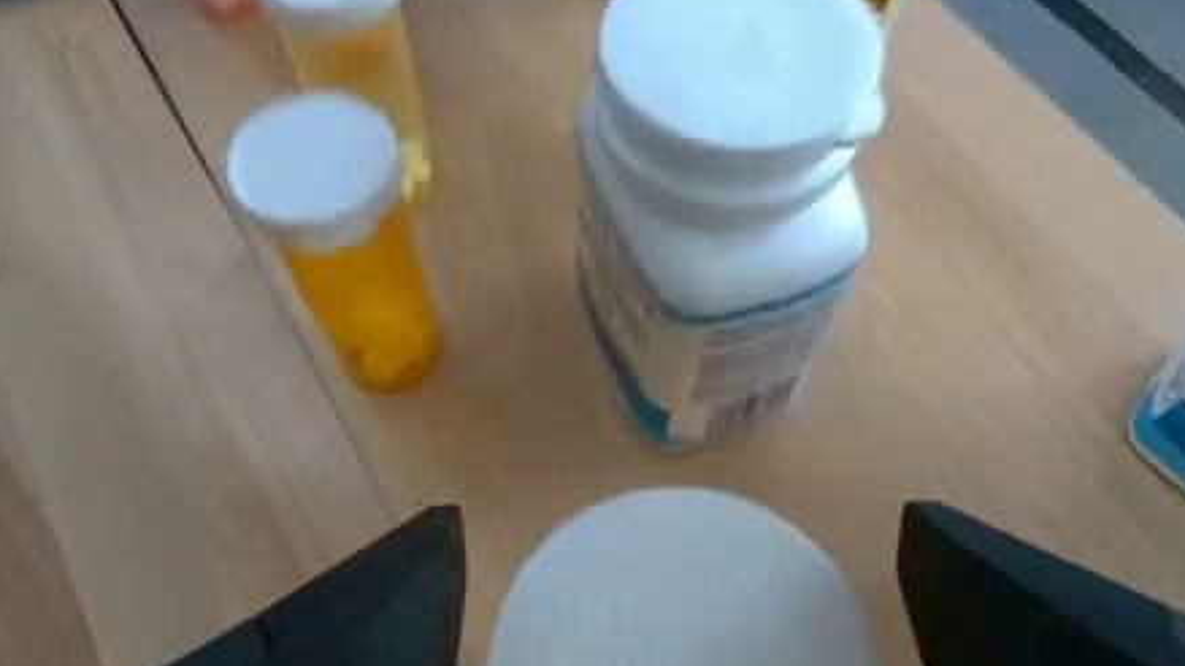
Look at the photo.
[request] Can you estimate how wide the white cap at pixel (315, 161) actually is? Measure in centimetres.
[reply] Around 2.5 centimetres across.
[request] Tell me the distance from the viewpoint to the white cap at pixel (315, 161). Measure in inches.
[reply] Approximately 5.0 inches.
